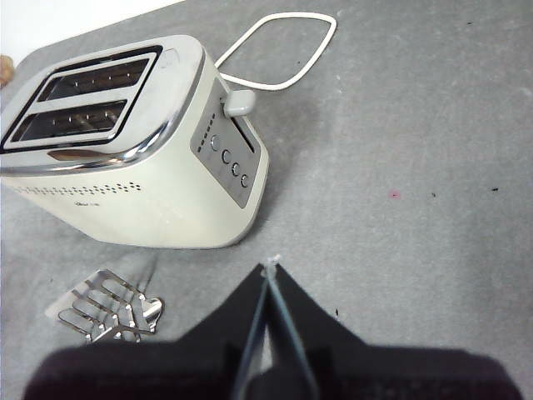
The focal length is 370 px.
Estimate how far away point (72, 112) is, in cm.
36.5
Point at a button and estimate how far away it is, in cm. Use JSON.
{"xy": [236, 168], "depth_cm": 37.1}
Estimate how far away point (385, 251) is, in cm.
36.1
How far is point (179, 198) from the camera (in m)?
0.33
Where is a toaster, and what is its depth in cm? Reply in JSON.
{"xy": [130, 139], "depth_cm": 29.2}
